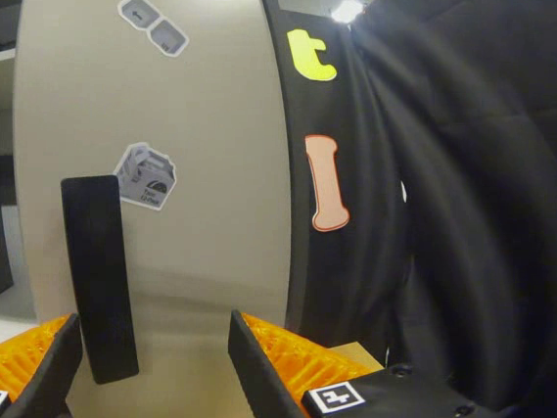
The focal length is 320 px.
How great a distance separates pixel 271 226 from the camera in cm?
28.9

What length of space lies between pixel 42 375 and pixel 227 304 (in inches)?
8.34

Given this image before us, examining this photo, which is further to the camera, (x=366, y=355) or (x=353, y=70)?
(x=353, y=70)

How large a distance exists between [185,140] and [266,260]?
14.5 centimetres

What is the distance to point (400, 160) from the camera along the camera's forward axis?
3.454 feet

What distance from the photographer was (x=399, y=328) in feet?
3.207

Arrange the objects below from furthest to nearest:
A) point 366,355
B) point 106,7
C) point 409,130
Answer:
point 409,130 > point 366,355 > point 106,7

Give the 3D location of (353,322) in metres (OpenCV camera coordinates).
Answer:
(0.293, 0.431, 1.005)

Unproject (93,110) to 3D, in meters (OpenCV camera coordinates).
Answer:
(-0.139, -0.089, 0.199)

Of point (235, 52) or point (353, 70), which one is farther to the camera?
point (353, 70)

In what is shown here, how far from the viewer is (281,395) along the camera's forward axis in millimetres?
85

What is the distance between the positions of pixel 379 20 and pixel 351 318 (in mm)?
1229

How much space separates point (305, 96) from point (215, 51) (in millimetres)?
781

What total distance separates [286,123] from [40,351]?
278 mm

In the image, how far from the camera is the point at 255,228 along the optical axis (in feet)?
0.922

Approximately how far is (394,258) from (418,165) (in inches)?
13.84

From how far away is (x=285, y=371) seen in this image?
0.339 ft

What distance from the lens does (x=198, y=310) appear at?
0.264m

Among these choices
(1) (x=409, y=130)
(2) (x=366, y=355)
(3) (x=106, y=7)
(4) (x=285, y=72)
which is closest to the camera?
(3) (x=106, y=7)

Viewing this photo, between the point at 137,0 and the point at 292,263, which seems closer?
the point at 137,0

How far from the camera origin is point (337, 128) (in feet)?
3.304

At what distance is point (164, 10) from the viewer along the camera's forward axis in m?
0.217

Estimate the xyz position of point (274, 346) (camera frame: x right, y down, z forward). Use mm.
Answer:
(3, 65, 122)
